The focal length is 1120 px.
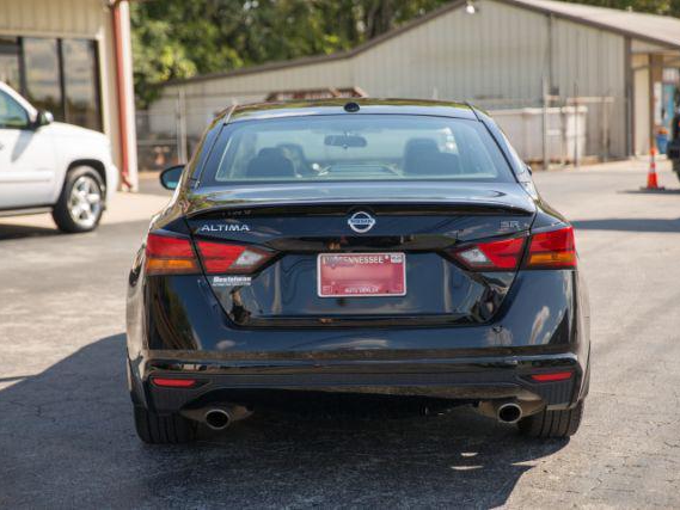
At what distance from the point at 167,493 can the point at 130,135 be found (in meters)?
18.1

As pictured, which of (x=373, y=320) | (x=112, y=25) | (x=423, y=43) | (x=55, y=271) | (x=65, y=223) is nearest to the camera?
(x=373, y=320)

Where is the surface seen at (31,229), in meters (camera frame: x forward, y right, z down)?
(14.94, -4.10, -0.33)

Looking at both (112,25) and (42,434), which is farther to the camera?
(112,25)

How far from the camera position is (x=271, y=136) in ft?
16.5

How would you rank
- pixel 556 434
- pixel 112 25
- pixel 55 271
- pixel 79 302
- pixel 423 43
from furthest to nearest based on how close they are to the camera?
pixel 423 43, pixel 112 25, pixel 55 271, pixel 79 302, pixel 556 434

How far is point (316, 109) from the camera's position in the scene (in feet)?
17.3

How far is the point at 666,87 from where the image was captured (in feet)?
114

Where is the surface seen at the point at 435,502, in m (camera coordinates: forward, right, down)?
(4.00, 0.34, 0.88)

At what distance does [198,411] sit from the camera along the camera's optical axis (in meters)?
4.13

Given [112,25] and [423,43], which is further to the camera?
[423,43]

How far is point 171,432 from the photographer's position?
4661 millimetres

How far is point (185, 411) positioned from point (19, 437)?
124cm

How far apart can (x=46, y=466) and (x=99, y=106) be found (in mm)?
17568

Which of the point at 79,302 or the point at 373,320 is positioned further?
the point at 79,302

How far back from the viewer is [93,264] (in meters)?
11.1

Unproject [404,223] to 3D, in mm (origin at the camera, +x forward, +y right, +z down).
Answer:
(3994, 230, -111)

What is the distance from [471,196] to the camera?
4125mm

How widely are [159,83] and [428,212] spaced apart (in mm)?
34891

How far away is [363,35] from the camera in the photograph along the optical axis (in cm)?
5066

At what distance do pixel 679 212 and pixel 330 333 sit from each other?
12313 millimetres

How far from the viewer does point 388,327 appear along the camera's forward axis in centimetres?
396

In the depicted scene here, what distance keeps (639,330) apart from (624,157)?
25.1 m
